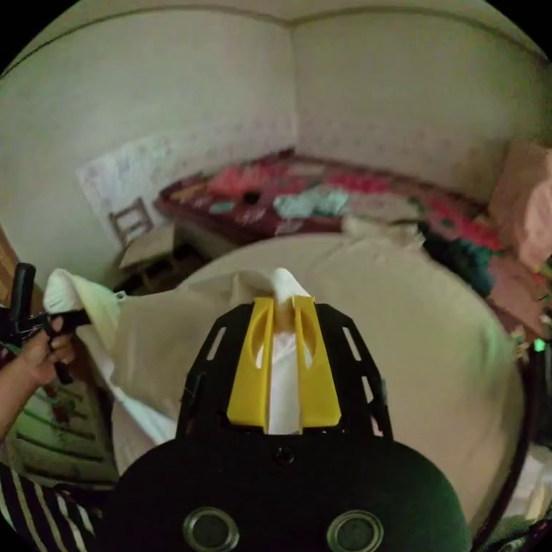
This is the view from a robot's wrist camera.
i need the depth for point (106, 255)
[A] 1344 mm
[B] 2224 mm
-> [A]
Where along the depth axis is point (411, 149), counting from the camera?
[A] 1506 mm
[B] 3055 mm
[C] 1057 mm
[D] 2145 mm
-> [A]
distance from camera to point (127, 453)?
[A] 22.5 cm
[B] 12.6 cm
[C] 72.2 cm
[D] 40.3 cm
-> [A]
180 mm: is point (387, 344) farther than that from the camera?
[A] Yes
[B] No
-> [A]
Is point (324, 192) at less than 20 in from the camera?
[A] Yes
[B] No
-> [B]
